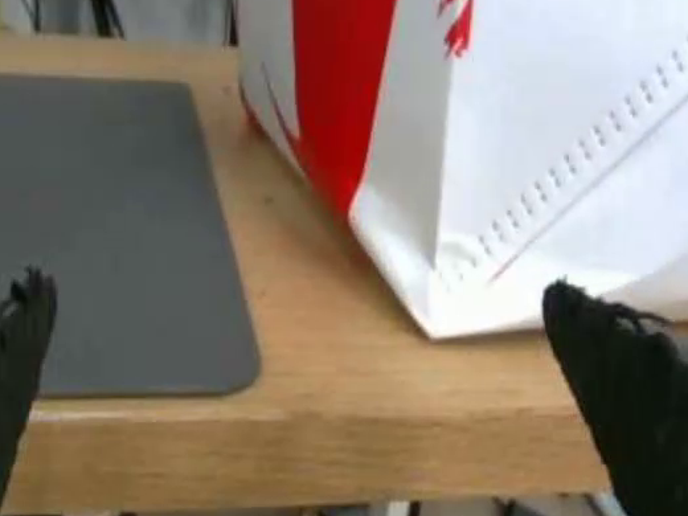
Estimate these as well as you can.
The surface at (233, 339) sits 7.2 inches from the camera.
The distance from the camera to the surface at (646, 369) is 4.3 inches.
The distance between the lens and the surface at (416, 375) is 7.2 inches.
Given the surface at (299, 195) and the surface at (531, 311), the farther one from the lens is the surface at (299, 195).
As the crow flies, the surface at (531, 311) to the surface at (416, 375) is 1.7 inches.
